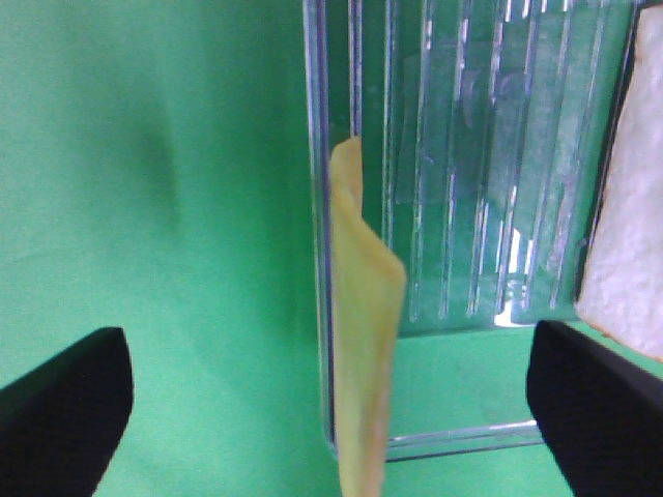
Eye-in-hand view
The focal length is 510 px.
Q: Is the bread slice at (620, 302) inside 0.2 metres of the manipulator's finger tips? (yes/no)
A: Yes.
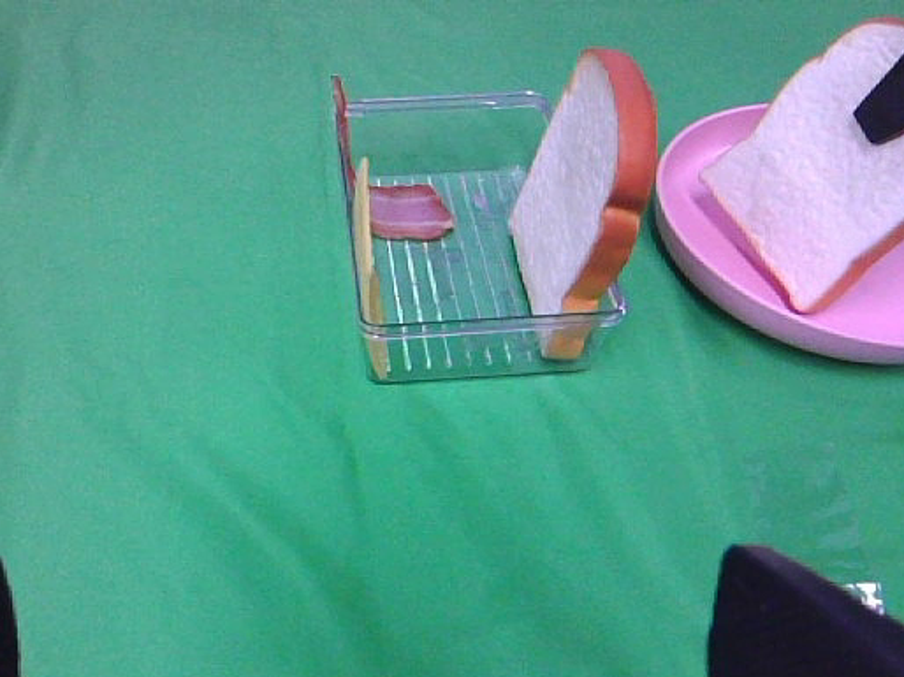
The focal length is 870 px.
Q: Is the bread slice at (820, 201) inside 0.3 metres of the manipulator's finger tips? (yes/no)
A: No.
